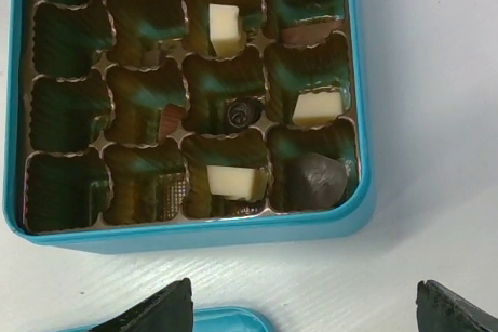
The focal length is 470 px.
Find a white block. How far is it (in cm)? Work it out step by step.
Location: (225, 35)
Edge pixels: (226, 5), (226, 56)
Apparent span = 56 - 5 = 51 px
Real span: about 2.6 cm
Distance from the camera = focal length * real span / apparent span = 470 * 2.6 / 51 = 24.0 cm
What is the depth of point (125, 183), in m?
0.254
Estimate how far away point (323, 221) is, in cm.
20.7
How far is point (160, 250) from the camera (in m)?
0.272
